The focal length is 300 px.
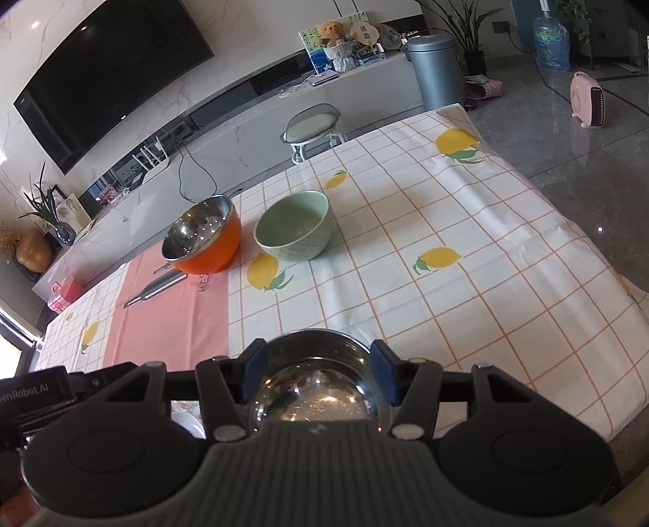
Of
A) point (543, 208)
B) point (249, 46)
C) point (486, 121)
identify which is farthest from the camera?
point (249, 46)

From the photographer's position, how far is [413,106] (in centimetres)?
135.0

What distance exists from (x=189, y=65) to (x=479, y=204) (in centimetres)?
151.4

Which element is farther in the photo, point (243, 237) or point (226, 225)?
point (243, 237)

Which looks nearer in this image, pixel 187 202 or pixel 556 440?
pixel 556 440

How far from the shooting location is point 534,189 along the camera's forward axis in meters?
0.29

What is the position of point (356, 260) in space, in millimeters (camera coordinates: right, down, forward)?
(41, -14, 333)

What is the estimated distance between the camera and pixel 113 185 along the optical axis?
158.2 cm

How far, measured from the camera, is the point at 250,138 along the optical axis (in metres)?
1.36

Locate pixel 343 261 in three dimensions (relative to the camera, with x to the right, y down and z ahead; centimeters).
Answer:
(2.7, -1.4, 34.1)

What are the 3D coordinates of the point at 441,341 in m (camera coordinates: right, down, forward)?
(0.103, 0.057, 0.239)

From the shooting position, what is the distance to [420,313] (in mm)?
263

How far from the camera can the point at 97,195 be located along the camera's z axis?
1.59 meters

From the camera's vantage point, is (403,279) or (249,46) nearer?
(403,279)

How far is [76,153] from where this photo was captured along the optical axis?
1.27 metres

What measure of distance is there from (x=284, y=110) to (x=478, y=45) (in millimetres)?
1187

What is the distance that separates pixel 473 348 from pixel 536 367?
58mm

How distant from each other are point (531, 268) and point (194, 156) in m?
1.52

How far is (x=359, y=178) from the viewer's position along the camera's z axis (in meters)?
0.43

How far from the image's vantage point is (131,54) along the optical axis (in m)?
1.00

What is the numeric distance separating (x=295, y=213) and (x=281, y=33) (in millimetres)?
1418

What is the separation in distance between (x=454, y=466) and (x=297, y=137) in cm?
126.7

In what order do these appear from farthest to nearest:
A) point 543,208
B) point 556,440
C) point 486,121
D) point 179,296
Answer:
point 486,121
point 179,296
point 543,208
point 556,440
